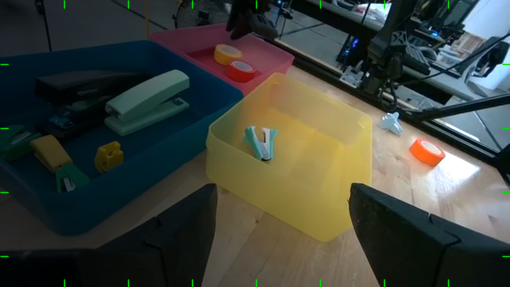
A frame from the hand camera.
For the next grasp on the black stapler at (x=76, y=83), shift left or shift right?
left
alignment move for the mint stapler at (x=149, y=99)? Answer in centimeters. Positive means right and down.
(-14.5, -0.2)
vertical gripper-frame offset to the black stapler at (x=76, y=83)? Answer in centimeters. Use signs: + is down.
-2.5
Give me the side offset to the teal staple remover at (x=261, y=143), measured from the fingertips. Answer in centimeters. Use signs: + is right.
-0.6
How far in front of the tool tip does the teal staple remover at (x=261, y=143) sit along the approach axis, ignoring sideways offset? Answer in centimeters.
24.4
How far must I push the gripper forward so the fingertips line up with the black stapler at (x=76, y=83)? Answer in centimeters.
18.0
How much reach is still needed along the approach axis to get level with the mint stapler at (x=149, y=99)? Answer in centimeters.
22.4
